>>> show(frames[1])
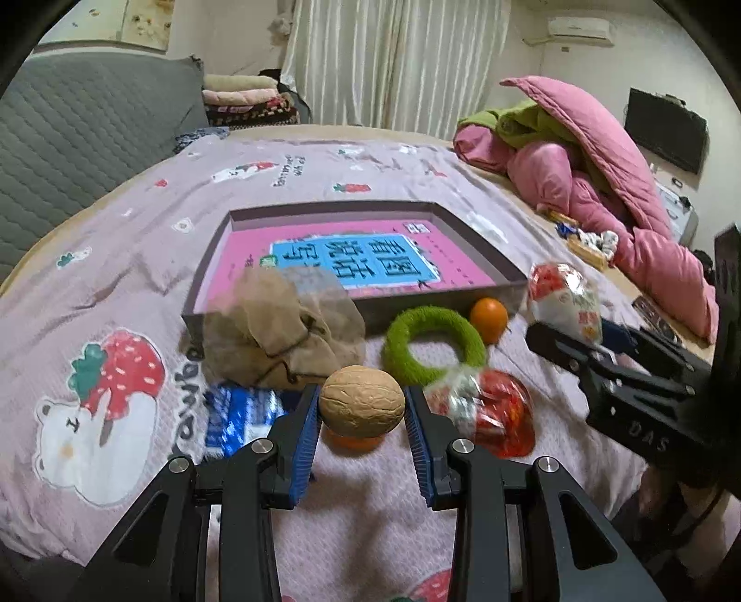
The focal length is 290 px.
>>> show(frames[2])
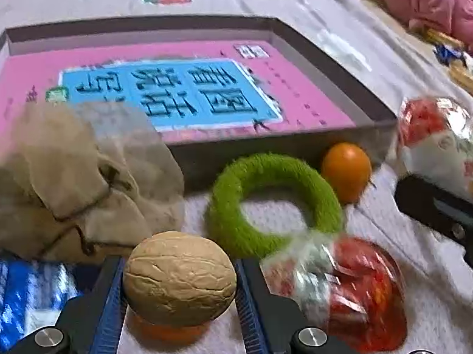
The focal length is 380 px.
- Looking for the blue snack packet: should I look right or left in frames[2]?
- Left
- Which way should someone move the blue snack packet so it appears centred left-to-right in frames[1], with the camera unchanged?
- Right
